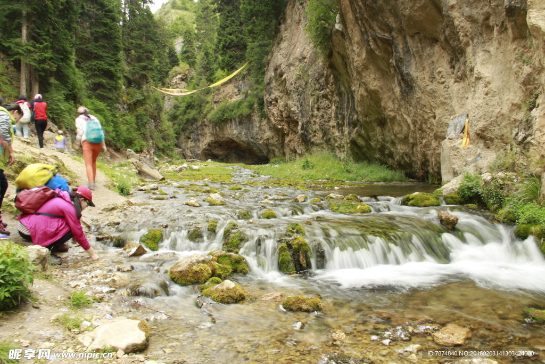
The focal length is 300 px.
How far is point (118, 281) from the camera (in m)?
4.047
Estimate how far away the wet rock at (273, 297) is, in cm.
413.3
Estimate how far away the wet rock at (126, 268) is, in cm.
462.1
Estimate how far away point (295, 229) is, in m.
6.188
